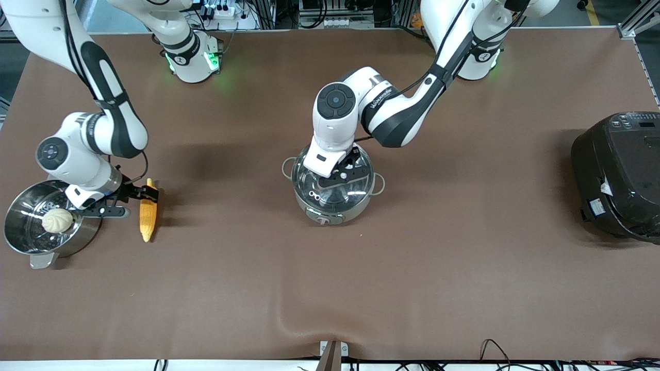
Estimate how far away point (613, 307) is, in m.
0.975
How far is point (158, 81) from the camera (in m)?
1.277
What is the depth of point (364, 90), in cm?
62.4
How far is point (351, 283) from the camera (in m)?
1.015
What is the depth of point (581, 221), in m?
1.064
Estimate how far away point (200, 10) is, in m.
2.220
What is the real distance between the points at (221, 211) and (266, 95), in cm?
45.8
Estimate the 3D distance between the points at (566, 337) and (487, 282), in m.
0.243
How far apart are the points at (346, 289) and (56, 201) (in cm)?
99.1
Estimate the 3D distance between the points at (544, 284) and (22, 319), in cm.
154.3
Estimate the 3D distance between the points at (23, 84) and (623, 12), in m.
3.526
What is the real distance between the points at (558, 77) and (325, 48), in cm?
87.4
